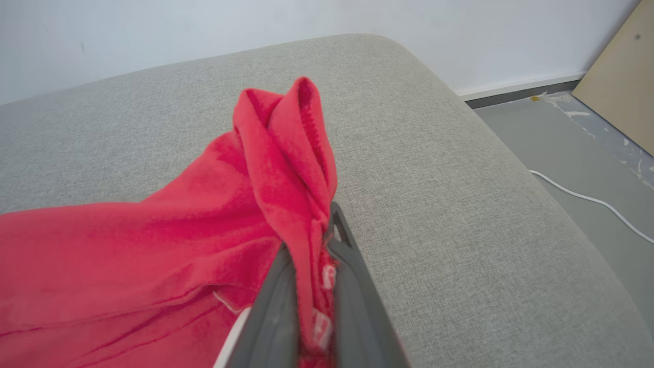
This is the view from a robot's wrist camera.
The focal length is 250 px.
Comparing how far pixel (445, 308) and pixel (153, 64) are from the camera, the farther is pixel (153, 64).
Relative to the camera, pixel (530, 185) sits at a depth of 0.199 m.
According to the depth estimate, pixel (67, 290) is 0.150 m from the camera.
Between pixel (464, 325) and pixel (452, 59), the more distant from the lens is pixel (452, 59).
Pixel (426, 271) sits 0.161 m from the camera.
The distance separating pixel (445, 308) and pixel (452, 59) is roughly 0.627 m.
